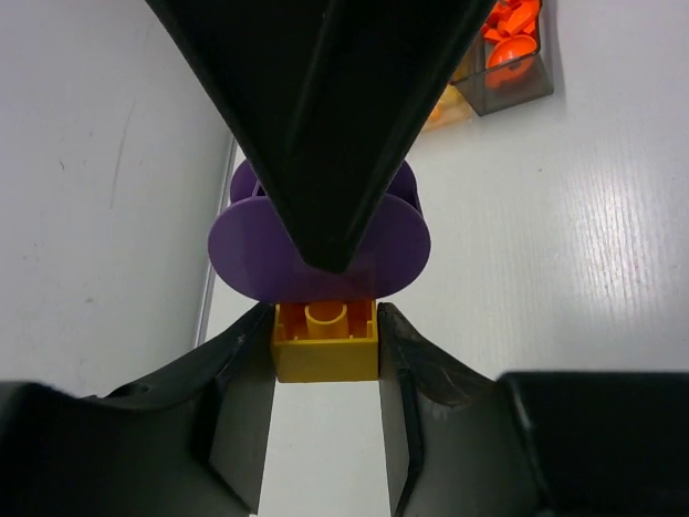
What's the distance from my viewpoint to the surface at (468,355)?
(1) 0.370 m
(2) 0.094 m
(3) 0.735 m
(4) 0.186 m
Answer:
1
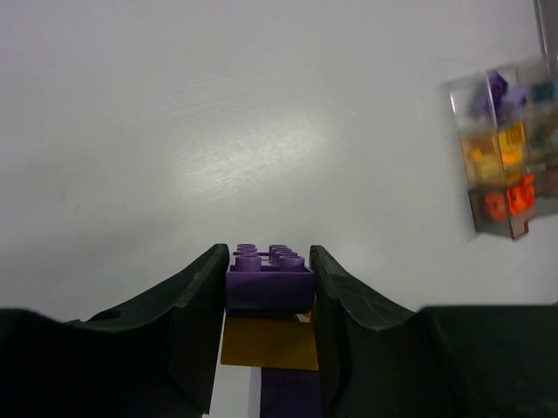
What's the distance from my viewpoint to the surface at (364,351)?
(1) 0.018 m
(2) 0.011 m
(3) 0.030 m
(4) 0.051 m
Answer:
4
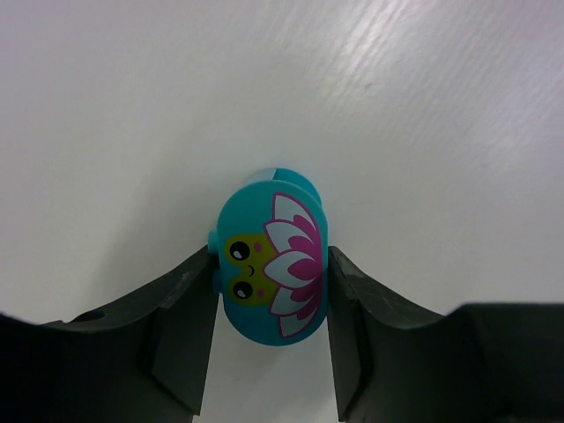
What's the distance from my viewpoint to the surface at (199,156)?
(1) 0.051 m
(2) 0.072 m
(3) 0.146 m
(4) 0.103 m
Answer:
3
